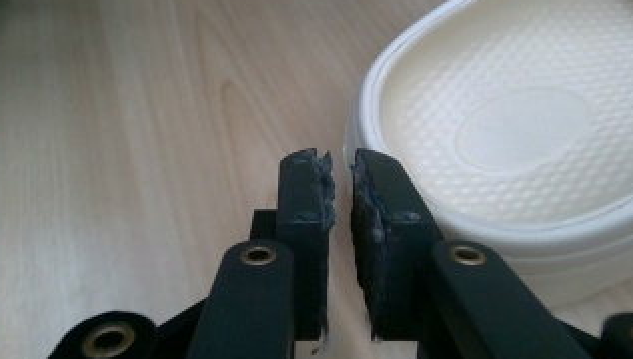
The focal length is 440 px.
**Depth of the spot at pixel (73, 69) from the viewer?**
19.7 centimeters

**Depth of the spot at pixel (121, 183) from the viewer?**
16.5 centimeters

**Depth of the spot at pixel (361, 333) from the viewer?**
13.3 centimeters

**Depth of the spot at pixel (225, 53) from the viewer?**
19.4 centimeters

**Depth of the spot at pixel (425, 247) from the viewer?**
7.7 centimeters

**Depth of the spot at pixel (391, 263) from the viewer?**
7.9 centimeters

